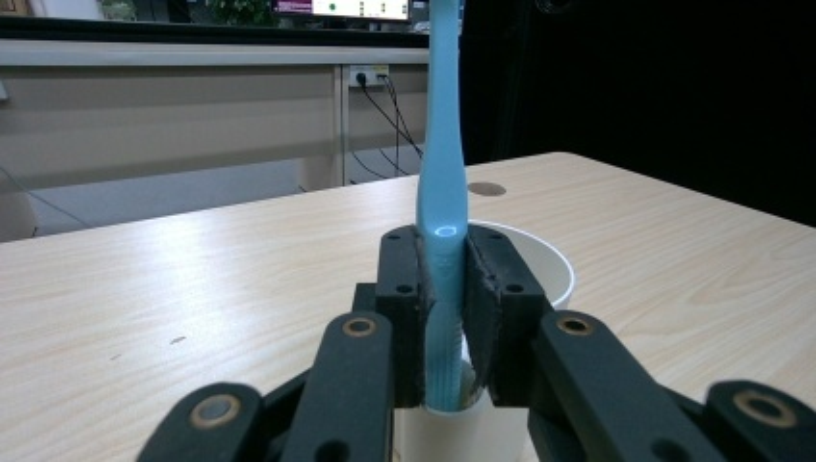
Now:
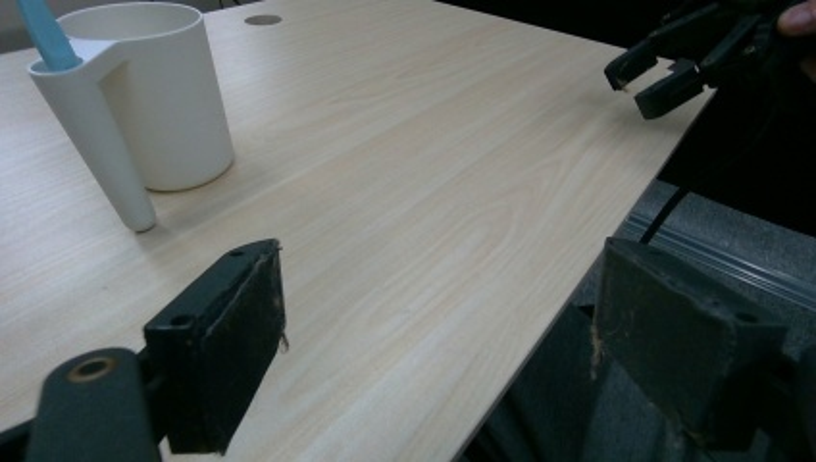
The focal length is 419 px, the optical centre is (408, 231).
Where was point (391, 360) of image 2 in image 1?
out of view
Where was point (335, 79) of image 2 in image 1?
[607, 291]
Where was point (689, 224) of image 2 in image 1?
out of view
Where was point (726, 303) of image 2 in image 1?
on the gripper
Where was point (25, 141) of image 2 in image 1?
[263, 331]
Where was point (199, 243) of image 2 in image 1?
out of view
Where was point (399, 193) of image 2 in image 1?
out of view
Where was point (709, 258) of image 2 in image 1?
out of view
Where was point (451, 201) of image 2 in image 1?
out of view
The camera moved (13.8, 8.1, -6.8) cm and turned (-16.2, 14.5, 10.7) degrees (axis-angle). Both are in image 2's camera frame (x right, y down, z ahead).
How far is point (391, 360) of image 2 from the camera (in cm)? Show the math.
Match in image 1: out of view, so can't triangulate
Depth ≈ 19.0 cm
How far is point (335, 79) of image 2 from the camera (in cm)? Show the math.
Match in image 1: (607, 291)
Lens distortion: small
With the camera's turn undone = (607, 291) rotated by (16.2, -14.5, -10.7) degrees = (486, 146)
Parallax in x = 486 - 335 = 151 px
Pixels from centre = 486 - 408 = 78 px
Depth = (focal length * move right - pixels from centre * move ahead) / parallax = (419 * 13.8 - 78 * (-6.8)) / 151 = (5782.2 - (-530.4)) / 151 = 6312.6 / 151 = 41.8 cm
